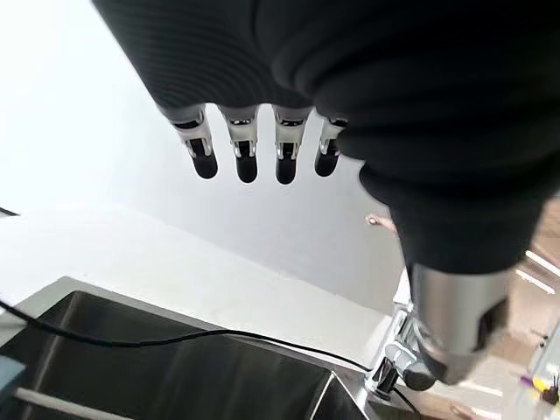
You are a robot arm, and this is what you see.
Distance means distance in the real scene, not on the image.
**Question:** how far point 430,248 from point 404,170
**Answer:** 37 mm

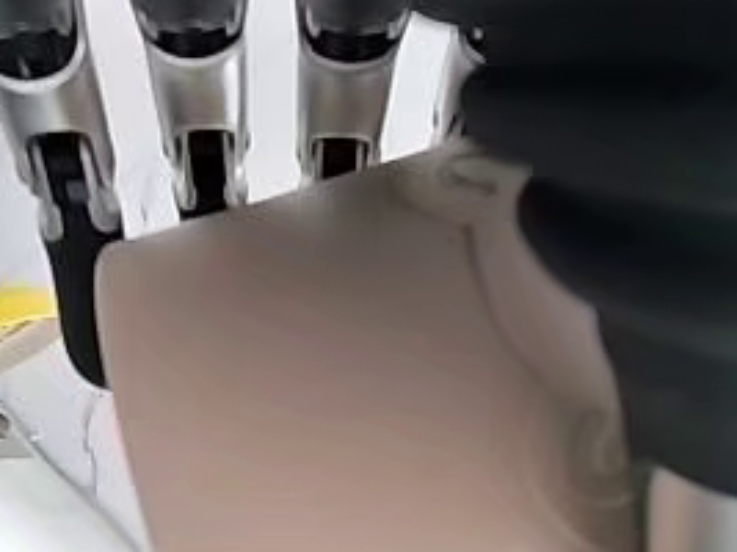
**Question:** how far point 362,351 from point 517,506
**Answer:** 27 mm

